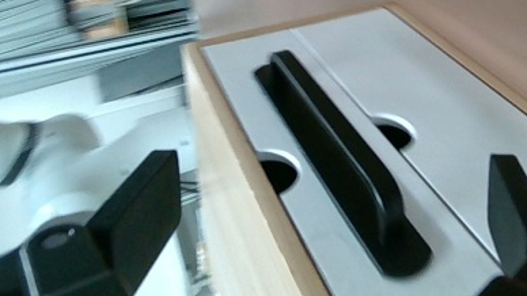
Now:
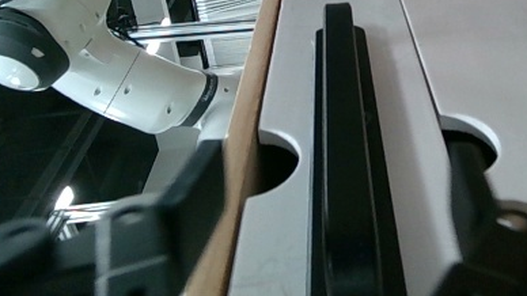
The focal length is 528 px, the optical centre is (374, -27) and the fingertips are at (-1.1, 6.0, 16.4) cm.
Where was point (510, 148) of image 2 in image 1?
[420, 130]
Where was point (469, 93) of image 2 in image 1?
[381, 98]
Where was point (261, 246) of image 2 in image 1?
[309, 217]
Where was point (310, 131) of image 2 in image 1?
[293, 145]
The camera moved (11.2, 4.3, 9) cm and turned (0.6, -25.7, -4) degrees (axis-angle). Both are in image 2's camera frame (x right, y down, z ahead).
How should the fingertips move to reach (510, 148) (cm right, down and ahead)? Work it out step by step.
In image 1: (420, 130)
Lens distortion: small
Without the rotation = (420, 130) rotated by (-0.6, 25.7, 4) degrees = (673, 173)
Shift in x = 673 - 510 = 163 px
Pixels from centre = 673 - 374 = 299 px
Depth = (focal length · move right - pixels from centre · move ahead) / shift = (528 · 11.2 - 299 · 9) / 163 = (5913.6 - 2691) / 163 = 3222.6 / 163 = 19.8 cm
Right of the camera = (x - centre x) · depth / focal length = (510 - 374) · 19.8 / 528 = 5.1 cm
Down from the camera = (y - centre y) · depth / focal length = (148 - (-27)) · 19.8 / 528 = 6.6 cm
From the fingertips = (right, down, depth) - fingertips = (5.1, 6.6, 19.8) - (-1.1, 6.0, 16.4) = (6.2, 0.6, 3.4) cm
Would the fingertips close on that exact spot? no
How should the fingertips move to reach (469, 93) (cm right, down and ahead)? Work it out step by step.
In image 1: (381, 98)
Lens distortion: small
Without the rotation = (381, 98) rotated by (-0.6, 25.7, 4) degrees = (626, 128)
Shift in x = 626 - 469 = 157 px
Pixels from centre = 626 - 374 = 252 px
Depth = (focal length · move right - pixels from centre · move ahead) / shift = (528 · 11.2 - 252 · 9) / 157 = (5913.6 - 2268) / 157 = 3645.6 / 157 = 23.2 cm
Right of the camera = (x - centre x) · depth / focal length = (469 - 374) · 23.2 / 528 = 4.2 cm
Down from the camera = (y - centre y) · depth / focal length = (93 - (-27)) · 23.2 / 528 = 5.3 cm
From the fingertips = (right, down, depth) - fingertips = (4.2, 5.3, 23.2) - (-1.1, 6.0, 16.4) = (5.3, -0.7, 6.8) cm
Would the fingertips close on that exact spot? no
